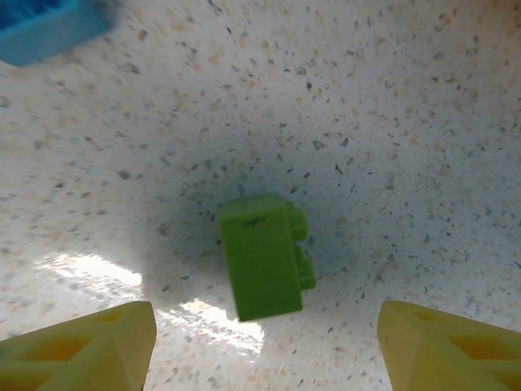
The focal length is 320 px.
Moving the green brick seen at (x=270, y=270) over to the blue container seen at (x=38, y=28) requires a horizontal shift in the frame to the left.
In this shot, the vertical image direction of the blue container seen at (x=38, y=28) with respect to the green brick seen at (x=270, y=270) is up.
